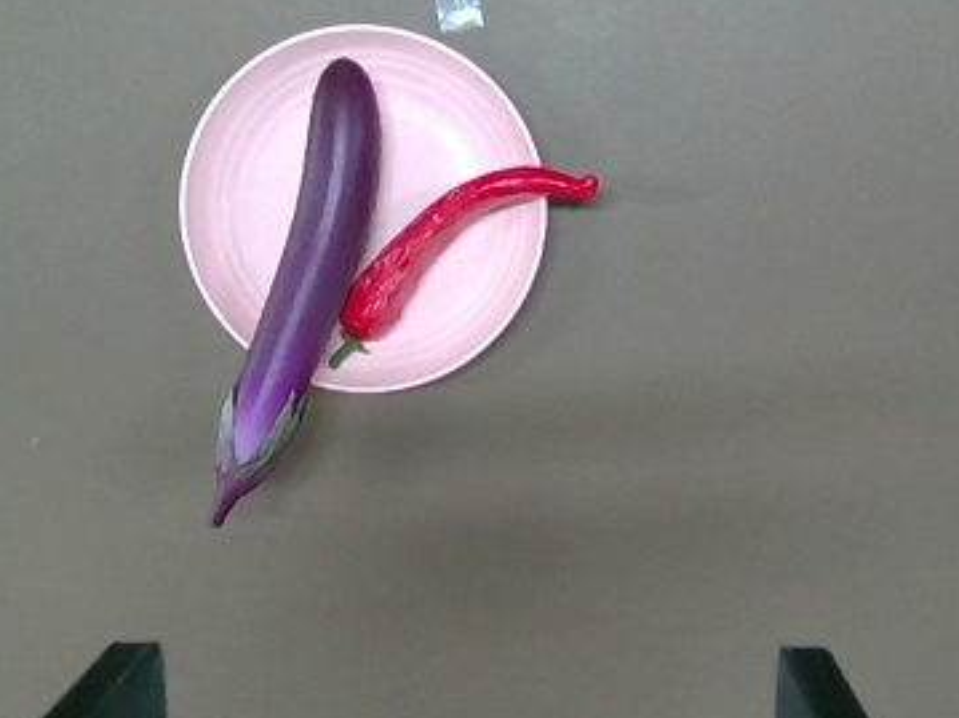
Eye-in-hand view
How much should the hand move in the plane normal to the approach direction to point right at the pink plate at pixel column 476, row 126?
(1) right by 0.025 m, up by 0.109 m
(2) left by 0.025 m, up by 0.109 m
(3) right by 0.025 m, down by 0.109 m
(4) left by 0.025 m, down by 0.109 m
2
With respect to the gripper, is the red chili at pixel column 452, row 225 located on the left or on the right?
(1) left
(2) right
1
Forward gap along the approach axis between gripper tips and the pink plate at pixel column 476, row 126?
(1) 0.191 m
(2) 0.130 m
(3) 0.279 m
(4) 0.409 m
4
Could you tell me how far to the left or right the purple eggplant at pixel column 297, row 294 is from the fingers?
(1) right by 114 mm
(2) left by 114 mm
2
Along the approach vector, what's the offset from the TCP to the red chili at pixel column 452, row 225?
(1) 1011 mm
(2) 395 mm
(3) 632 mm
2
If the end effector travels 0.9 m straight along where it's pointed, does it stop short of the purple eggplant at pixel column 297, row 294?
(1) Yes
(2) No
2
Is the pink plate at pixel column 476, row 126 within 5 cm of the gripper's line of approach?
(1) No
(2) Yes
1
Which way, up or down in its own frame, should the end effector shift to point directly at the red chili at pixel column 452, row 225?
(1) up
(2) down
1
